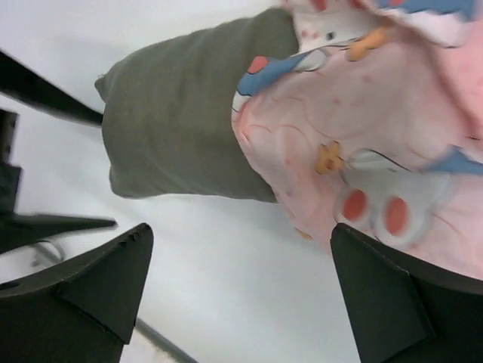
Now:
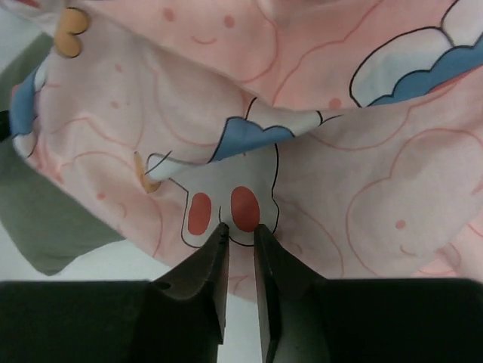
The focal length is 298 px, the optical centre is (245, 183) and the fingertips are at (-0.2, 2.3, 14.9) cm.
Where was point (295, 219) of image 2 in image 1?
[443, 237]
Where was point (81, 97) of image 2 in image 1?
[316, 85]
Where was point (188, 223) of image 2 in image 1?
[343, 208]
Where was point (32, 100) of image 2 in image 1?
[280, 75]
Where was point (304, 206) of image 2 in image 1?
[459, 228]
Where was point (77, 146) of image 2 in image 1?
[285, 117]
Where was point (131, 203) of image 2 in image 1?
[304, 176]
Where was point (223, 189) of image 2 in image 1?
[381, 194]
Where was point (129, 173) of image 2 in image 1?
[309, 153]
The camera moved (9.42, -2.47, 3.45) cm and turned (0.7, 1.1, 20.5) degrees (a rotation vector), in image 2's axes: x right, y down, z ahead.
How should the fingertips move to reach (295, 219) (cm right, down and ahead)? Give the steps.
Same point in image 1: (443, 237)
Lens distortion: small
Corrected for the turn = (443, 237) rotated by (-0.7, -1.1, -20.5) degrees = (442, 169)
Parallax in x = 442 - 295 = 147 px
Pixels from centre = 442 - 245 = 197 px
Depth = (focal length * move right - pixels from centre * move ahead) / parallax = (298 * 9.42 - 197 * 3.45) / 147 = (2807.16 - 679.65) / 147 = 2127.51 / 147 = 14.5 cm
Right of the camera = (x - centre x) * depth / focal length = (295 - 245) * 14.5 / 298 = 2.4 cm
Down from the camera = (y - centre y) * depth / focal length = (219 - 183) * 14.5 / 298 = 1.8 cm
From the fingertips = (right, down, depth) - fingertips = (2.4, 1.8, 14.5) - (-0.2, 2.3, 14.9) = (2.6, -0.5, -0.4) cm
Would the fingertips close on that exact spot? maybe
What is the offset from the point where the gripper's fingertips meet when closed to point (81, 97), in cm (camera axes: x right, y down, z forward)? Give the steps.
Same point in image 1: (316, 85)
Lens distortion: small
Corrected for the turn = (316, 85) rotated by (-0.7, -1.1, -20.5) degrees = (272, 72)
Parallax in x = 272 - 81 = 191 px
Pixels from centre = 272 - 245 = 27 px
Depth = (focal length * move right - pixels from centre * move ahead) / parallax = (298 * 9.42 - 27 * 3.45) / 191 = (2807.16 - 93.15) / 191 = 2714.01 / 191 = 14.2 cm
Right of the camera = (x - centre x) * depth / focal length = (81 - 245) * 14.2 / 298 = -7.8 cm
Down from the camera = (y - centre y) * depth / focal length = (97 - 183) * 14.2 / 298 = -4.1 cm
From the fingertips = (right, down, depth) - fingertips = (-7.8, -4.1, 14.2) - (-0.2, 2.3, 14.9) = (-7.6, -6.4, -0.7) cm
Would the fingertips close on that exact spot? no
